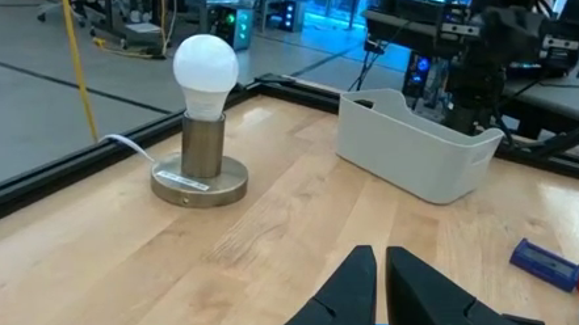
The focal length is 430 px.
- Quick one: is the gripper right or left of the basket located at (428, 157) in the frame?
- Left.
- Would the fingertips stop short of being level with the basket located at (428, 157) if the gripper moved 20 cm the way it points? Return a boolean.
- True
